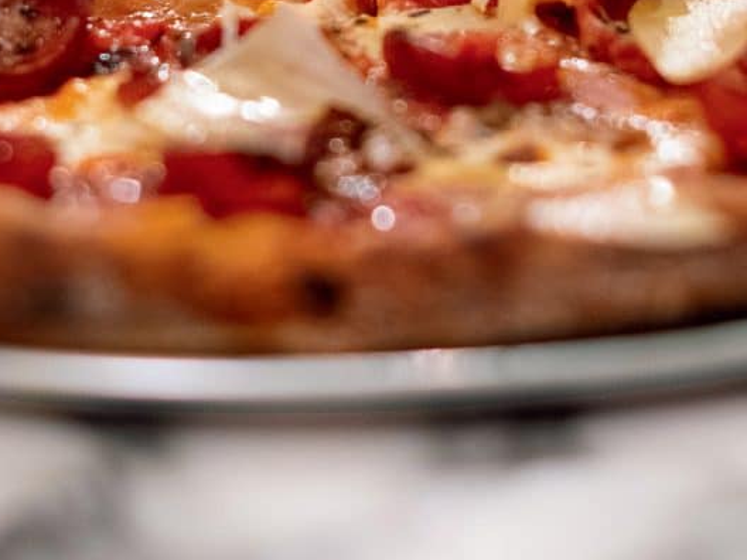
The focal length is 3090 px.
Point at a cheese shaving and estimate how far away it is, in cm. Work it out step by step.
Location: (263, 91)
Opposite edges: (133, 113), (360, 77)
Apparent size = √((360 - 133)² + (113 - 77)²) = 230 px
Actual size ≈ 3.5 cm
Depth = focal length · actual size / apparent size = 3090 · 3.5 / 230 = 47.0 cm
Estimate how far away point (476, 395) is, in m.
0.41
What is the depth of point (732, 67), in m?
0.49
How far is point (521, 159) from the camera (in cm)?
45.8
